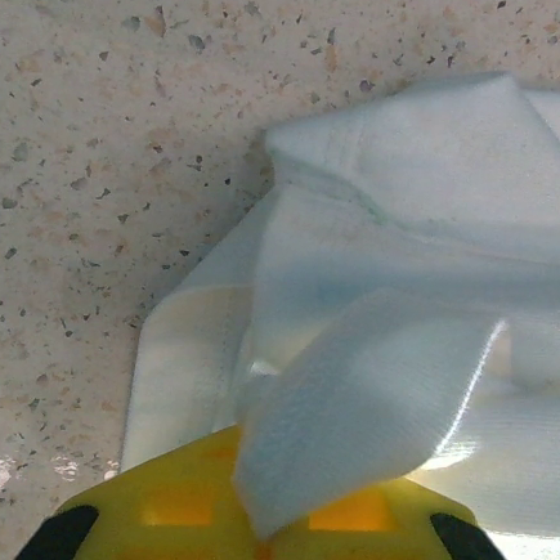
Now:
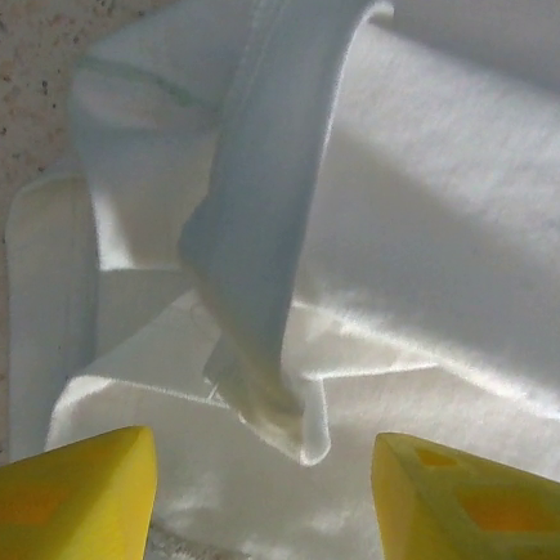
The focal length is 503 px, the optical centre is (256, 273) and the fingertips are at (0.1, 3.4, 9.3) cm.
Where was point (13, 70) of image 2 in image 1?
[166, 139]
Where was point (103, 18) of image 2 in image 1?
[273, 94]
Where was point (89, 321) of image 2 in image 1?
[214, 413]
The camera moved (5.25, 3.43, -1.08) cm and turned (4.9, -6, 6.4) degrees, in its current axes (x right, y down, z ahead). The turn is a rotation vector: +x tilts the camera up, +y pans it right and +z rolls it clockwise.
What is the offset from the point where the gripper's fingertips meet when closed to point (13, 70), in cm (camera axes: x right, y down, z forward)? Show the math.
Same point in image 1: (166, 139)
Lens distortion: small
Without the rotation = (166, 139) rotated by (-4.9, 6, -6.4) degrees = (209, 193)
Shift in x = 209 - 13 = 196 px
Pixels from centre = 209 - 256 = -47 px
Depth = (focal length * move right - pixels from centre * move ahead) / shift = (503 * 5.25 - (-47) * (-1.08)) / 196 = (2640.75 - 50.76) / 196 = 2589.99 / 196 = 13.2 cm
Right of the camera = (x - centre x) * depth / focal length = (13 - 256) * 13.2 / 503 = -6.4 cm
Down from the camera = (y - centre y) * depth / focal length = (70 - 273) * 13.2 / 503 = -5.3 cm
From the fingertips = (right, down, depth) - fingertips = (-6.4, -5.3, 13.2) - (0.1, 3.4, 9.3) = (-6.5, -8.7, 3.9) cm
If I closed now, would that point be between the fingertips? no
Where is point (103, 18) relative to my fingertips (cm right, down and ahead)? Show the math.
Same point in image 1: (273, 94)
Lens distortion: small
Without the rotation = (273, 94) rotated by (-4.9, 6, -6.4) degrees = (307, 136)
Shift in x = 307 - 103 = 204 px
Pixels from centre = 307 - 256 = 51 px
Depth = (focal length * move right - pixels from centre * move ahead) / shift = (503 * 5.25 - 51 * (-1.08)) / 204 = (2640.75 - (-55.08)) / 204 = 2695.83 / 204 = 13.2 cm
Right of the camera = (x - centre x) * depth / focal length = (103 - 256) * 13.2 / 503 = -4.0 cm
Down from the camera = (y - centre y) * depth / focal length = (18 - 273) * 13.2 / 503 = -6.7 cm
From the fingertips = (right, down, depth) - fingertips = (-4.0, -6.7, 13.2) - (0.1, 3.4, 9.3) = (-4.1, -10.1, 3.9) cm
If I closed now, would that point be between the fingertips? no
